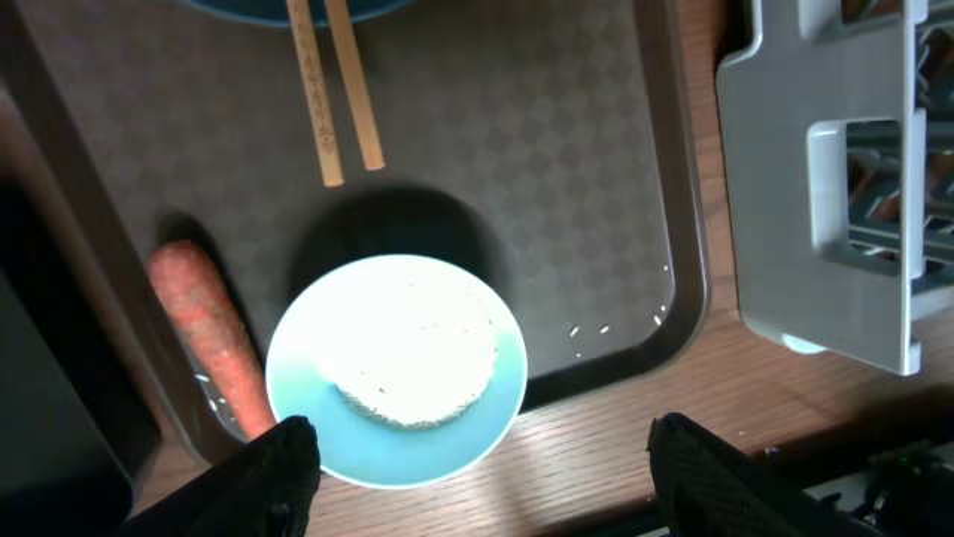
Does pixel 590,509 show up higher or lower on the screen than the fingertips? Pixel 590,509 is lower in the 2D image.
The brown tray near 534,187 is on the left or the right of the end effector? Right, no doubt.
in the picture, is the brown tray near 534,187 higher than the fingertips Yes.
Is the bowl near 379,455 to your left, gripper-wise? yes
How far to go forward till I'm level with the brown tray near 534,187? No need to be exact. The brown tray near 534,187: 18 centimetres.
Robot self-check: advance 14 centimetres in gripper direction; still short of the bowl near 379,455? no
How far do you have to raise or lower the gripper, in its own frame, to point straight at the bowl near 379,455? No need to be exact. Nudge it 12 centimetres down.
